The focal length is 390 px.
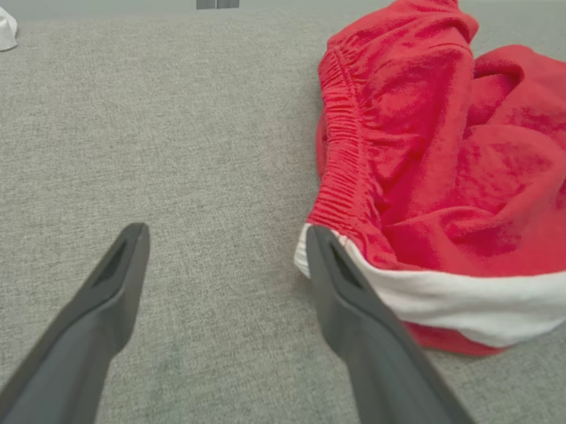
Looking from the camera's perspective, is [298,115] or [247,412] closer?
[247,412]

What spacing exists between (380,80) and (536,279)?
10.5 cm

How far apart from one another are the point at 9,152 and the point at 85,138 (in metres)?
0.040

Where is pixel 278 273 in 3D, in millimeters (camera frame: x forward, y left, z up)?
(167, 2, -26)

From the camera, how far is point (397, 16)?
21.9cm

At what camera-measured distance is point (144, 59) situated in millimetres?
267

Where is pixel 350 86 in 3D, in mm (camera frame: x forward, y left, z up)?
(204, -34, 64)

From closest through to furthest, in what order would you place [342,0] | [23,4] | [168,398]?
[168,398]
[23,4]
[342,0]

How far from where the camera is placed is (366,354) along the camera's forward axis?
74 millimetres

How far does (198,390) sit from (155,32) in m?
0.286

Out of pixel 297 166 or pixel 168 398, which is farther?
pixel 297 166

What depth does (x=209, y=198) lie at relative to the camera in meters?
0.187

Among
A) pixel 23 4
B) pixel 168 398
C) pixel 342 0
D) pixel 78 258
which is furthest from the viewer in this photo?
pixel 342 0

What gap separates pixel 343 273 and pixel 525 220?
115 mm

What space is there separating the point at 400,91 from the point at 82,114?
17.2 centimetres

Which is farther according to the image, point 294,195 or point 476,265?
point 294,195

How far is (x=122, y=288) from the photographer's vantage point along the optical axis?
78mm

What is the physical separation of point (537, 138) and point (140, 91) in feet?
0.687

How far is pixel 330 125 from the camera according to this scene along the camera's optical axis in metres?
0.188

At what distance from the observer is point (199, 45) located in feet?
0.968

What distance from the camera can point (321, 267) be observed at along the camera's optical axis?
3.60 inches

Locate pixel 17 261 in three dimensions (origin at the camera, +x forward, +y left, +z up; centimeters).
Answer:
(14.7, 11.0, -2.1)

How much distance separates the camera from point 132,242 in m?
0.091
